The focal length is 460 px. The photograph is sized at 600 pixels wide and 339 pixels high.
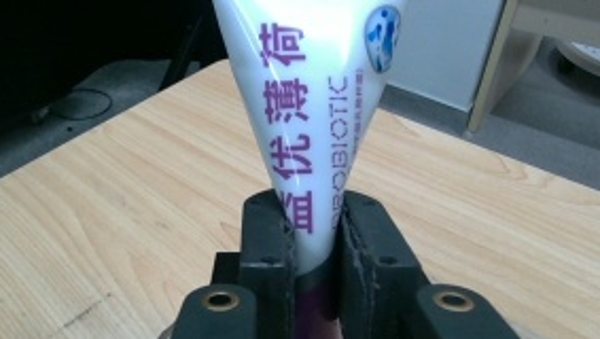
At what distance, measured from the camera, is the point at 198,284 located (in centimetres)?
25.8

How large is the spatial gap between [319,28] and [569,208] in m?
0.29

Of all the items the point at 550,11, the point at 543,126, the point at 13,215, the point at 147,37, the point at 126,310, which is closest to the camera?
the point at 126,310

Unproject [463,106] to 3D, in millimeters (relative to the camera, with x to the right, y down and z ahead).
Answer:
(477, -182, 1403)

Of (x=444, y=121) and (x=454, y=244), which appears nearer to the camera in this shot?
(x=454, y=244)

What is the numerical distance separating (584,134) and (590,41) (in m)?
0.38

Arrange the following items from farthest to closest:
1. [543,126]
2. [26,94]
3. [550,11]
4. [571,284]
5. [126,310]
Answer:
[543,126]
[26,94]
[550,11]
[571,284]
[126,310]

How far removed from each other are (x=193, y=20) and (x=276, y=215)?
1385mm

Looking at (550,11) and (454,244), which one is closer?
(454,244)

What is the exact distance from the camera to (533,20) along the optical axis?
1189mm

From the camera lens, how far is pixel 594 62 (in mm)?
1559

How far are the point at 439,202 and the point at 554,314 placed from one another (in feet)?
0.31

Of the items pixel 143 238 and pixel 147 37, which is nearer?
pixel 143 238

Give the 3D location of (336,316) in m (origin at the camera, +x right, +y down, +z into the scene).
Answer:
(0.007, 0.031, 0.095)

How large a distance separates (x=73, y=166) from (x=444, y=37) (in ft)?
3.93

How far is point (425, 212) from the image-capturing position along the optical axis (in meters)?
0.31

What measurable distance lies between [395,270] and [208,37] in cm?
138.2

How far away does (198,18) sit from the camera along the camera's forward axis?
4.406ft

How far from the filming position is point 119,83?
1685 mm

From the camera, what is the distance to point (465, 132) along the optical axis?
1.42 meters

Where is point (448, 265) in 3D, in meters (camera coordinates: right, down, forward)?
(0.087, 0.057, 0.275)

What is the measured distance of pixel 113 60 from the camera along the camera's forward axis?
1556 millimetres

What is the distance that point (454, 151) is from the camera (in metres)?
0.36
